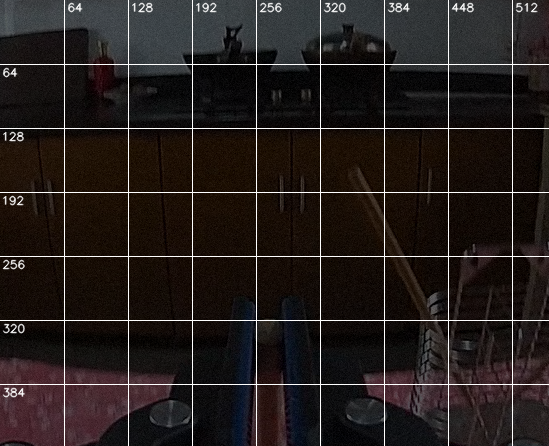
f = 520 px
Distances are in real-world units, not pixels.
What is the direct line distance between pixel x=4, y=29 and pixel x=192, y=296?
That's roughly 4.5 feet.
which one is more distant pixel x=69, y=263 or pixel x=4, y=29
Pixel x=4, y=29 is further away.
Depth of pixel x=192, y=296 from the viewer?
It's roughly 5.2 feet from the lens.
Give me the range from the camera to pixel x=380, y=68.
Estimated at 5.3 feet.
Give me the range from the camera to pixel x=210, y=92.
Estimated at 5.5 feet.
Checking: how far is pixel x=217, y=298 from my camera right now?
I'd say 5.2 feet.
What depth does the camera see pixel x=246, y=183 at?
4.8 feet.
